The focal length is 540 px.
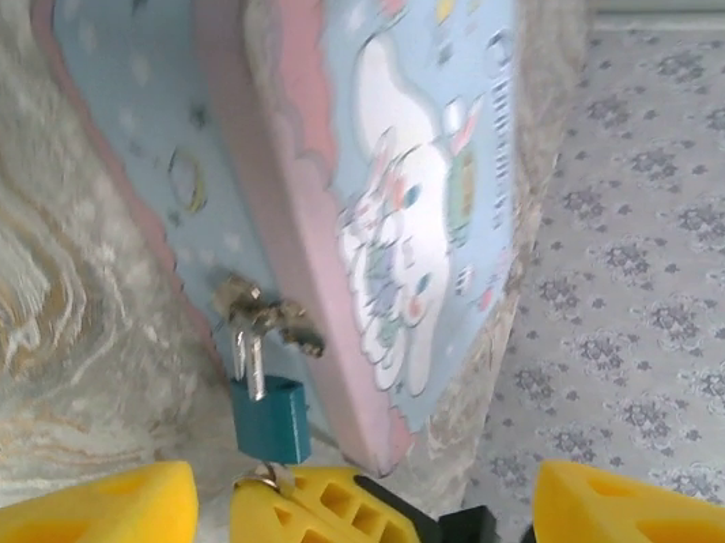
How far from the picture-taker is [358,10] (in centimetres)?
11.5

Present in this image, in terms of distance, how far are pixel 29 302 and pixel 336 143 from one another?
96 mm

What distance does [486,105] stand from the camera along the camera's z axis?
0.19 metres

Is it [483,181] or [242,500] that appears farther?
[483,181]

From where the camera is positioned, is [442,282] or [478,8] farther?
[442,282]

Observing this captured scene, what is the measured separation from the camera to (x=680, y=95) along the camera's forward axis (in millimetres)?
630

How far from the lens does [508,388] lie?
26.83 inches

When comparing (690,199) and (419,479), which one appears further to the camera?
(690,199)

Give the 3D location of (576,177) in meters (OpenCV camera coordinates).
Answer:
(0.268, -0.117, 0.675)

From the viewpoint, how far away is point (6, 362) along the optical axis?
14.2 centimetres

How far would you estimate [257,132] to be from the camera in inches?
4.11

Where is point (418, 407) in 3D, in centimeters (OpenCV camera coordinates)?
(2.1, 5.2, 20.4)

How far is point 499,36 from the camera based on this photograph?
0.601 feet

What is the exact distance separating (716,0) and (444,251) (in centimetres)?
62.8

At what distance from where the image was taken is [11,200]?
0.441ft

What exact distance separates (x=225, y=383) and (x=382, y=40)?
0.493ft

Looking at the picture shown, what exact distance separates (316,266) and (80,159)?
0.08 meters

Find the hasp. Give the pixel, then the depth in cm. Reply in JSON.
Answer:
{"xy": [276, 315], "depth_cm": 14.4}
